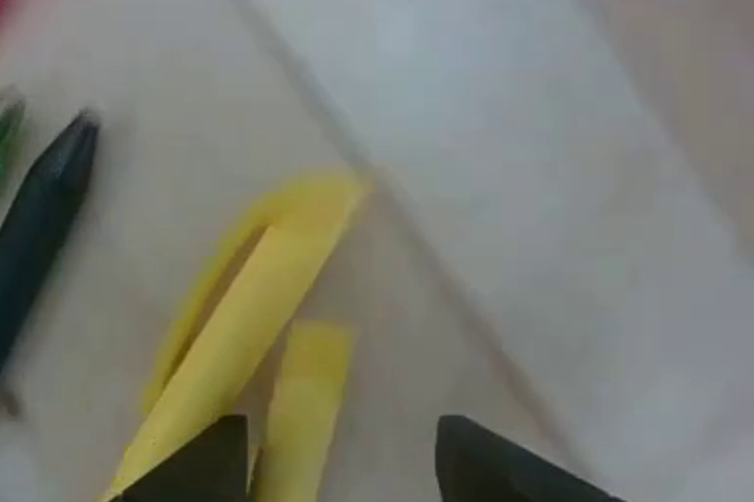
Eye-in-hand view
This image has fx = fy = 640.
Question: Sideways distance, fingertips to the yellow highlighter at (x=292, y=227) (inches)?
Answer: Left 0.4 inches

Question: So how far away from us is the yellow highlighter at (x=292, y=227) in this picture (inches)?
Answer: 4.0 inches

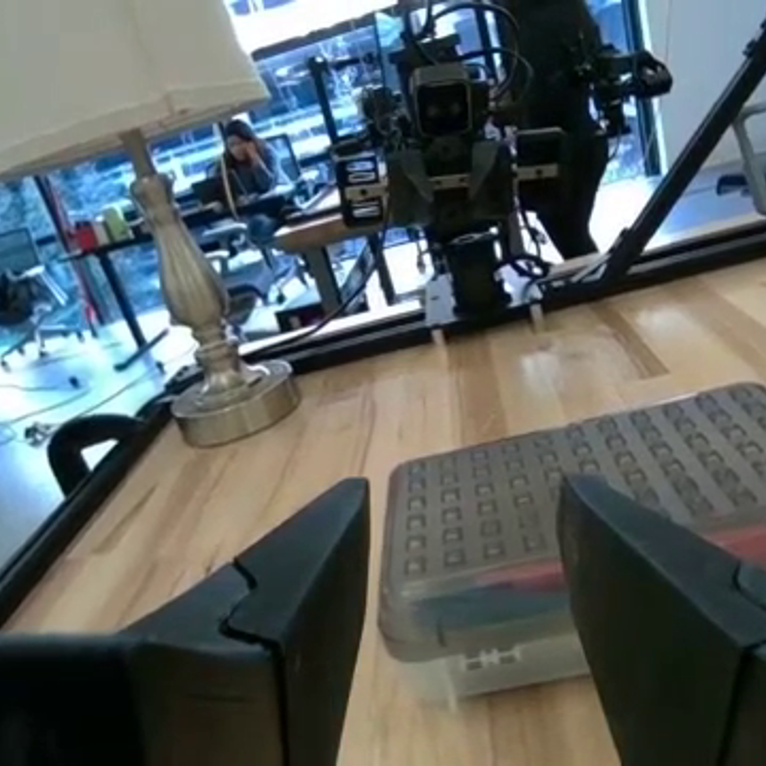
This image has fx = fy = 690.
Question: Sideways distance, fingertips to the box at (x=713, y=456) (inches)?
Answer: Right 5.0 inches

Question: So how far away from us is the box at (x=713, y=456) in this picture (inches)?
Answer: 12.1 inches

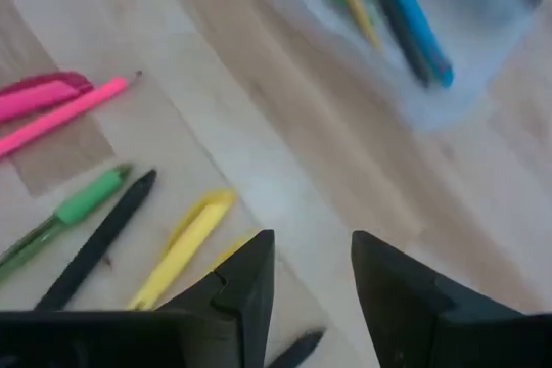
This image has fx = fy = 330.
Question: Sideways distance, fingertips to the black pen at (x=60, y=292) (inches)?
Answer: Left 4.6 inches

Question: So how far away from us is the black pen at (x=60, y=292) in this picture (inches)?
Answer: 6.1 inches

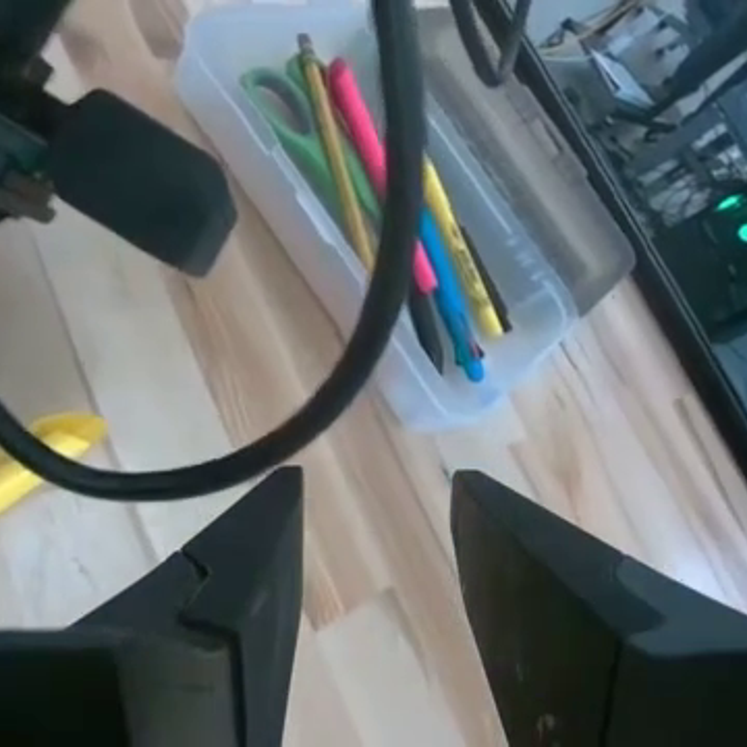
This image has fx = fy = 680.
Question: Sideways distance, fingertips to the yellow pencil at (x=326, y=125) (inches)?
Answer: Left 0.3 inches

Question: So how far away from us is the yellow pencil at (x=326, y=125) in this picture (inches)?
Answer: 13.2 inches

